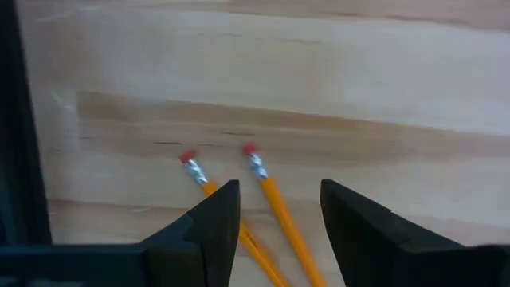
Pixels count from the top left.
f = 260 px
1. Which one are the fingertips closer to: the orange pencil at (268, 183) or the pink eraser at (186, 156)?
The orange pencil.
